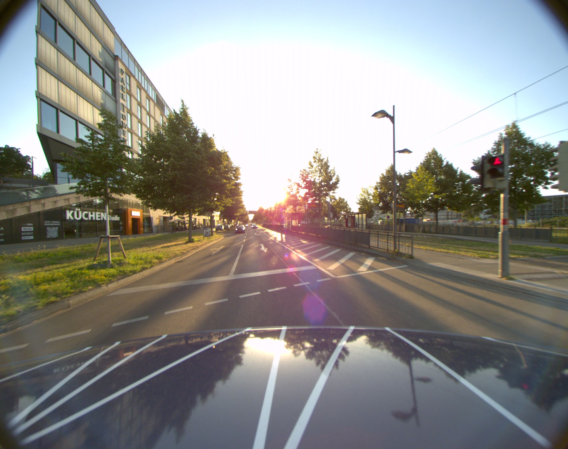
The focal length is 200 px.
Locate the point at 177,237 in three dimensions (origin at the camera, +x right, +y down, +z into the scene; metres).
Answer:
(-13.37, 1.31, 24.82)

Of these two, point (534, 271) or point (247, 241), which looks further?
point (247, 241)

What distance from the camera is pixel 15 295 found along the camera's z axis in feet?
15.7

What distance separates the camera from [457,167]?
30355mm

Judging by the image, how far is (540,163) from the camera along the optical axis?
68.7ft

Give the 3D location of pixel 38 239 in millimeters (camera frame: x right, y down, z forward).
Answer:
(-22055, 1161, 17811)

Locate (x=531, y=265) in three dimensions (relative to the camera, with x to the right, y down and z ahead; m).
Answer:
(8.95, 1.39, 7.25)

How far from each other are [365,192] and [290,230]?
1328 cm

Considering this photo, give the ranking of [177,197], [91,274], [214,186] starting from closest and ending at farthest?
[91,274], [177,197], [214,186]

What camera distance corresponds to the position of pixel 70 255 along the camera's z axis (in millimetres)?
10471

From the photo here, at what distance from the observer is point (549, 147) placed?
824 inches

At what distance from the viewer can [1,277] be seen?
619 centimetres

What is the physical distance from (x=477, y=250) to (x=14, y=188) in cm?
3706

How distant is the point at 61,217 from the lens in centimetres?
1981

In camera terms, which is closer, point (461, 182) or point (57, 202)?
point (57, 202)

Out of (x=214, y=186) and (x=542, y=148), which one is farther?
(x=542, y=148)

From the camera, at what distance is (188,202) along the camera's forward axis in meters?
15.6

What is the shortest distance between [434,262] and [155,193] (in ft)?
58.4

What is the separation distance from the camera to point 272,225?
58.2m

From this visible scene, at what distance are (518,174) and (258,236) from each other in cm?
3011

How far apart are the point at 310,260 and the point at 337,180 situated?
1138 cm

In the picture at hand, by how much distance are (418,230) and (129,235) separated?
3822cm

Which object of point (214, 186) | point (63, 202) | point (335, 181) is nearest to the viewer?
point (214, 186)
